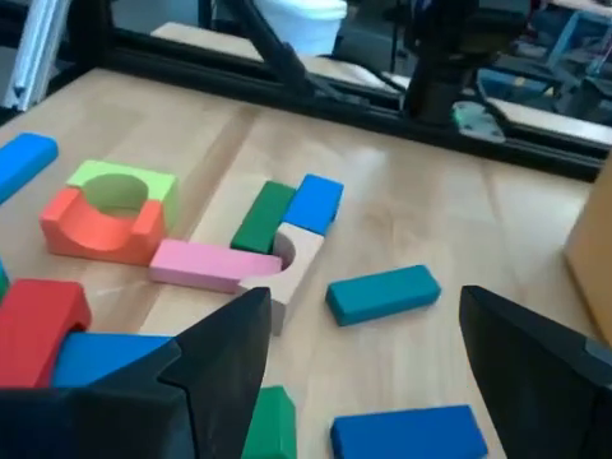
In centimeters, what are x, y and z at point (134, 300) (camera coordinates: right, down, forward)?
(-9.7, 4.0, 23.9)

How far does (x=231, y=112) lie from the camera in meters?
0.424

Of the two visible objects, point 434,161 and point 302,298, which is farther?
point 434,161

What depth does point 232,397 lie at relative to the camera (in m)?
0.079

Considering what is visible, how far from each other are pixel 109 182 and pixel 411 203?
0.233 metres

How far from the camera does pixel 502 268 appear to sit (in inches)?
12.19

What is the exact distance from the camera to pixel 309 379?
0.719 feet

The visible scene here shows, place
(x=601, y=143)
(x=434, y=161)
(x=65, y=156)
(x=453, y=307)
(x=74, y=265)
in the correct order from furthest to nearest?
(x=601, y=143), (x=434, y=161), (x=65, y=156), (x=453, y=307), (x=74, y=265)

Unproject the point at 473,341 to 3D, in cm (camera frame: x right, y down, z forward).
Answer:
(3.9, 2.6, 9.5)

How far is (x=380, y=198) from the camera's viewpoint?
1.161ft

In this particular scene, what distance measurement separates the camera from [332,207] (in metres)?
0.288

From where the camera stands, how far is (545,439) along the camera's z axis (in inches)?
2.73

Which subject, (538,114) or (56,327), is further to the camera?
(538,114)

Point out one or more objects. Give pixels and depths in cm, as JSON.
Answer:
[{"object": "pink bar", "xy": [216, 265], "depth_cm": 24.9}, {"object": "blue bar", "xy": [381, 292], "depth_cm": 25.5}]

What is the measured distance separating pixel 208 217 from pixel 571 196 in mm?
360

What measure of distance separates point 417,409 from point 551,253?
0.691ft

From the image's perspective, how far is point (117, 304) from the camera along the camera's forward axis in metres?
0.236

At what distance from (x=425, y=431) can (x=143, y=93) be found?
1.295 feet
